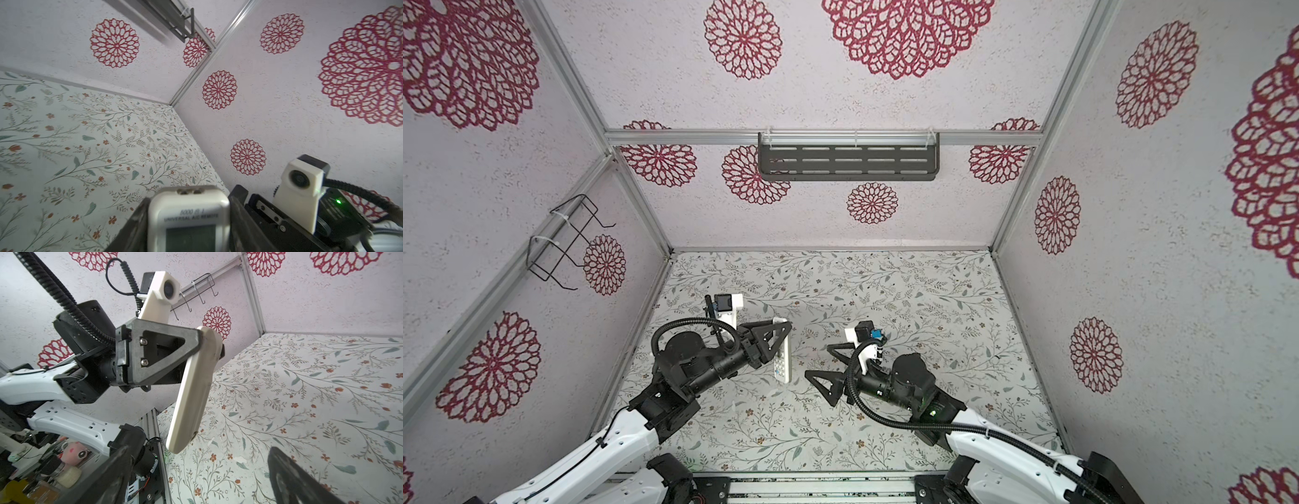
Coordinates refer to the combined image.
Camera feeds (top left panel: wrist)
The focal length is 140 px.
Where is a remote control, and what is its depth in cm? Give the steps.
Position in the image: (188, 220)
Opposite edges: (147, 218), (229, 218)
Apparent size = 229 - 147 = 82 px
Actual size ≈ 4.7 cm
Depth = focal length · actual size / apparent size = 140 · 4.7 / 82 = 8.0 cm
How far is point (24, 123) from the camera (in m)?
0.32
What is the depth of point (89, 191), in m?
0.32
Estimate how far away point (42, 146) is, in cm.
31.1
